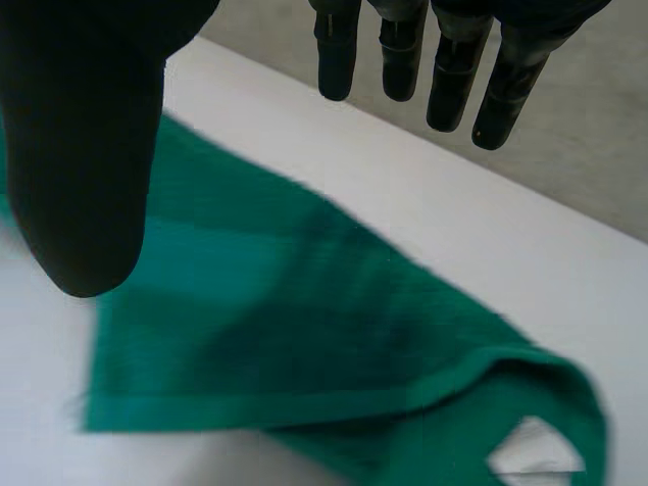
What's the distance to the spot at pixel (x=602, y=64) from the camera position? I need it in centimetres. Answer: Somewhere near 51.0 cm.
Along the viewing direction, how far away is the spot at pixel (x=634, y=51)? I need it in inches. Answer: 19.3 in from the camera.
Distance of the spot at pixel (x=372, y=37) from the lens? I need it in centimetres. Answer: 63.2 cm, roughly.
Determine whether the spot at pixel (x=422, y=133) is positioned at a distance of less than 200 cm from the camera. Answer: yes
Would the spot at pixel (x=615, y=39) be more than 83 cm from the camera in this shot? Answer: no
